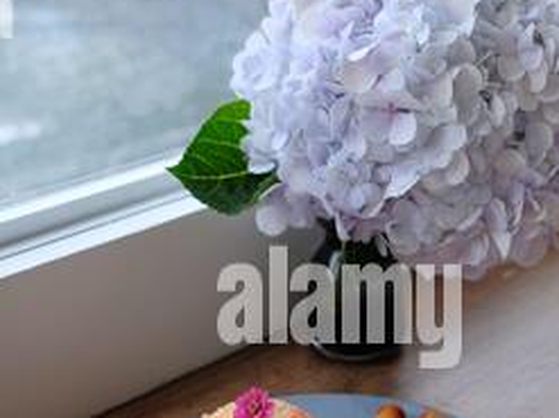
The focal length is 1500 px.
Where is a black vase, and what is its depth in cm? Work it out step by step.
Location: (358, 301)
Opposite edges: (331, 227), (370, 360)
Apparent size = sqrt((370 - 331)^2 + (360 - 227)^2) = 139 px
Actual size: about 9.1 cm
Distance = focal length * actual size / apparent size = 1500 * 9.1 / 139 = 98.2 cm
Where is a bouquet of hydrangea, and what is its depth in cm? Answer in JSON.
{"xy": [413, 91], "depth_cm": 80.5}
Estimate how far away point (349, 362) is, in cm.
99.4
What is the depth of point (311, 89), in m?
0.824
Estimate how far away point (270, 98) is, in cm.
84.8
